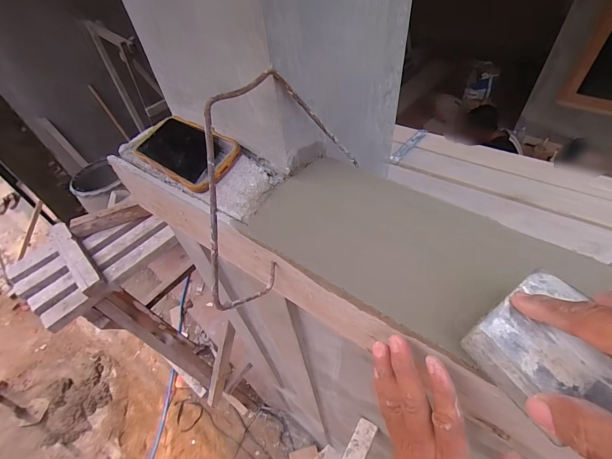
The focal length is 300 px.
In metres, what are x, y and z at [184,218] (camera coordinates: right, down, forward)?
(-0.163, -0.014, 0.406)

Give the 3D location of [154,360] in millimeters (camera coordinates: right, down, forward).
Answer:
(-1012, 877, 2026)

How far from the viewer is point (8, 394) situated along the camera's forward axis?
1.81 meters

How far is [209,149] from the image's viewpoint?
0.791ft

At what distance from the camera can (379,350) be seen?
257 mm

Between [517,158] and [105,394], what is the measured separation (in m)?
2.51

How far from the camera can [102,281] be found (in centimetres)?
82.1

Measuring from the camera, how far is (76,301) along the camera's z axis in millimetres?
804

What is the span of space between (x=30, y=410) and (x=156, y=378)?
2.316 ft

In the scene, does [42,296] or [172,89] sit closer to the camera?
[172,89]

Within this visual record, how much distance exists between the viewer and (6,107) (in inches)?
74.40

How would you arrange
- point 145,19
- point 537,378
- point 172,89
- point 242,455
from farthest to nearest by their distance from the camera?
point 242,455
point 172,89
point 145,19
point 537,378

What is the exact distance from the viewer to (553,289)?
207 millimetres

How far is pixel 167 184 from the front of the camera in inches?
15.08

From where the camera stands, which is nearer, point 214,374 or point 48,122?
point 214,374

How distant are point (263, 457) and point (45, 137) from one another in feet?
8.34

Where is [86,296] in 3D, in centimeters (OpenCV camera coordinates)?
(-58.2, 17.7, 80.1)

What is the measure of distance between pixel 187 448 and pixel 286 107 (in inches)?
76.07

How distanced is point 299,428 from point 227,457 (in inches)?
15.62

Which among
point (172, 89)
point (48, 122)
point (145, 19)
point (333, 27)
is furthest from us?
point (48, 122)

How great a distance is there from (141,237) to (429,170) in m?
0.89

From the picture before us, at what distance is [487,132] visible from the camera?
2.01 meters

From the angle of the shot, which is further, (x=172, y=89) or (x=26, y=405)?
(x=26, y=405)
